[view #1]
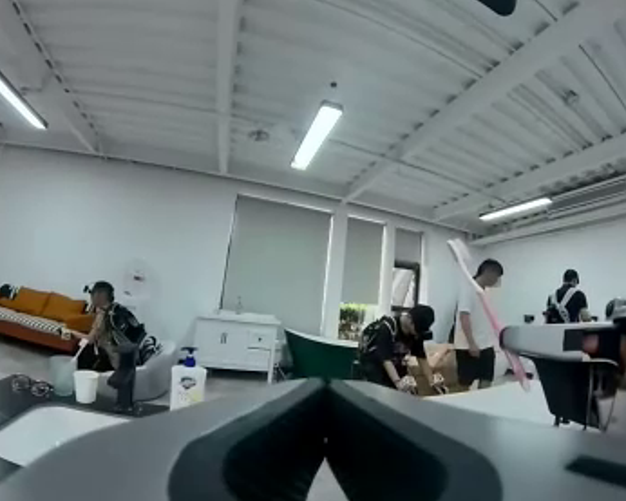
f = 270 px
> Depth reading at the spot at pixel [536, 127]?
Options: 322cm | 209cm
209cm
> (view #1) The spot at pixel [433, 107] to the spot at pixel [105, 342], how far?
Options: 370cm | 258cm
370cm
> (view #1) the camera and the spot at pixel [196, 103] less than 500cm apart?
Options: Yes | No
Yes
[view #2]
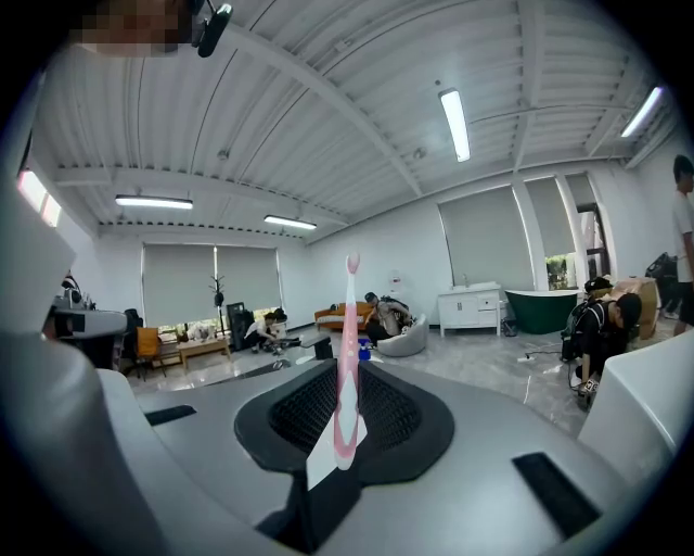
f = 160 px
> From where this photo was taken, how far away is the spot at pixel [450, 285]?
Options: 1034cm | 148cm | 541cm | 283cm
283cm
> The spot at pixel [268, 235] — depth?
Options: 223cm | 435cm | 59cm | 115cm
435cm
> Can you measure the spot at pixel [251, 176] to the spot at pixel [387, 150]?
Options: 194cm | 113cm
194cm
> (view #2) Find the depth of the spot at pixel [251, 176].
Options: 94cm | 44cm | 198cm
198cm
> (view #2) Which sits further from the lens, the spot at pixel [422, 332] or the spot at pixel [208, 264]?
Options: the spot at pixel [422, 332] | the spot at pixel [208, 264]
the spot at pixel [208, 264]
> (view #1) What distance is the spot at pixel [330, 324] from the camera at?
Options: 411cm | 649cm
411cm
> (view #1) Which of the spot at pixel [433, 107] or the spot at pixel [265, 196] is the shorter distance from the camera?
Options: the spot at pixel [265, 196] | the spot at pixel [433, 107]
the spot at pixel [433, 107]
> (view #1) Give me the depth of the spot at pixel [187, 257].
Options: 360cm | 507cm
360cm
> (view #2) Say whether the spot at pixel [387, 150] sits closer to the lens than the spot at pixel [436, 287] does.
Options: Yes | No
Yes
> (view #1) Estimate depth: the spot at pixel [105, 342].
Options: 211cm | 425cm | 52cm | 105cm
211cm
